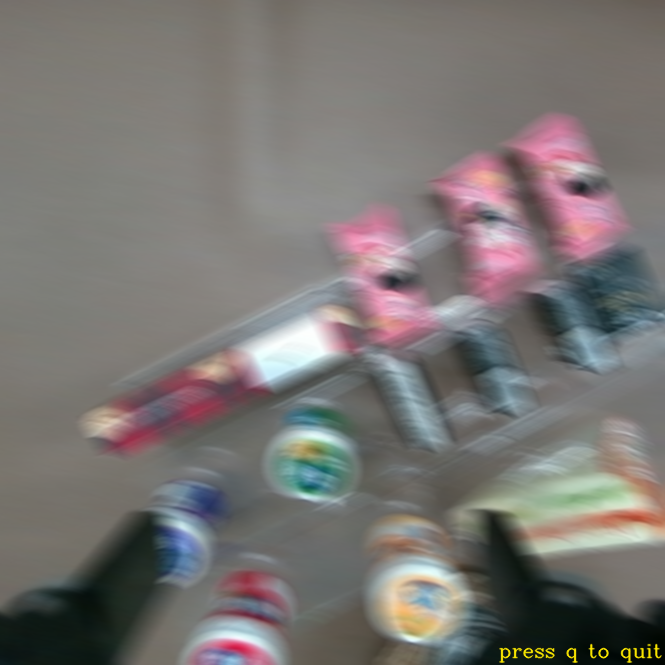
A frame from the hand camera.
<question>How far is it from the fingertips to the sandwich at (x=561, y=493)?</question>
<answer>about 9.6 inches</answer>
